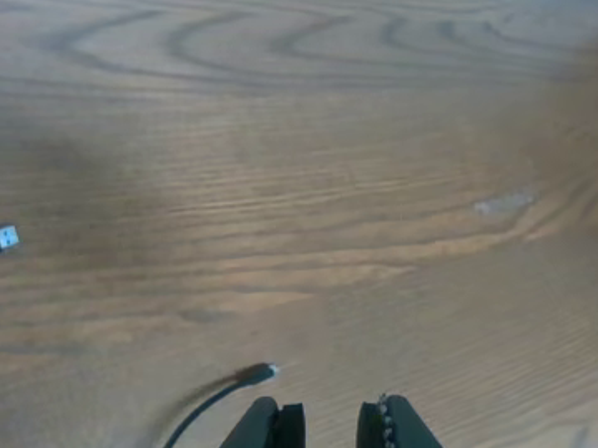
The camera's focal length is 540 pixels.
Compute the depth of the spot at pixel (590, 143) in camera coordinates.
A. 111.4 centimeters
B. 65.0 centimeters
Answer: B
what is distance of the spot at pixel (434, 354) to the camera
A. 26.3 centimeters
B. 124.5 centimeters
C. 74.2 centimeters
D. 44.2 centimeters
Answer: D
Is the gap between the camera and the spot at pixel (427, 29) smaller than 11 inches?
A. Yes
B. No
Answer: B
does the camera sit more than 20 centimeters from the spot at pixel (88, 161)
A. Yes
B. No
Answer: A
